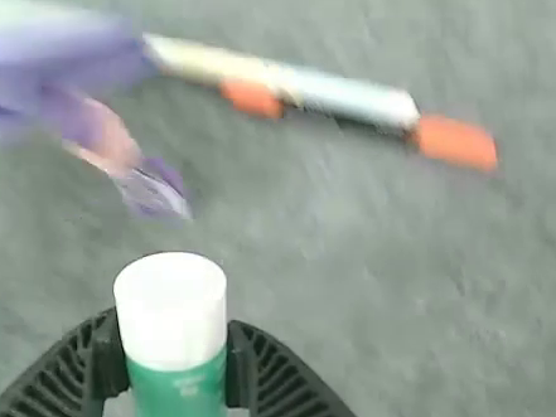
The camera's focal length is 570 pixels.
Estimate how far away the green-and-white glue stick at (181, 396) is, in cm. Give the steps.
True size: about 2.0 cm
Opposite edges: (134, 398), (225, 396)
Size in the image = sqrt((225 - 134)^2 + (398 - 396)^2) = 91 px
Distance from the camera = focal length * true size / size in the image = 570 * 2.0 / 91 = 12.5 cm
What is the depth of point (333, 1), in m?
0.300
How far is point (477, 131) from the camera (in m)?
0.299
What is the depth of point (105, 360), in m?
0.116
